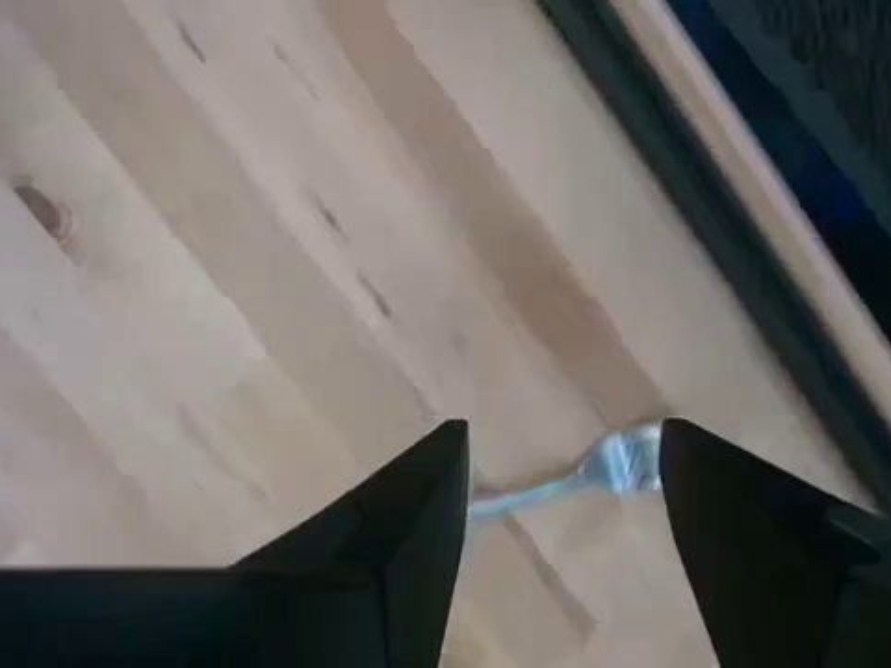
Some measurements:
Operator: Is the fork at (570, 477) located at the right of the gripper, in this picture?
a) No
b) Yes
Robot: b
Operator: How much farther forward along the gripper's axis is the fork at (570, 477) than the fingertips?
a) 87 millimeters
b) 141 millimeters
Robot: b
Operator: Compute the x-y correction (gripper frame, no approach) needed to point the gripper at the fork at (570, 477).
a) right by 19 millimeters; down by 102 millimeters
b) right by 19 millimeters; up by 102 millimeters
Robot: a
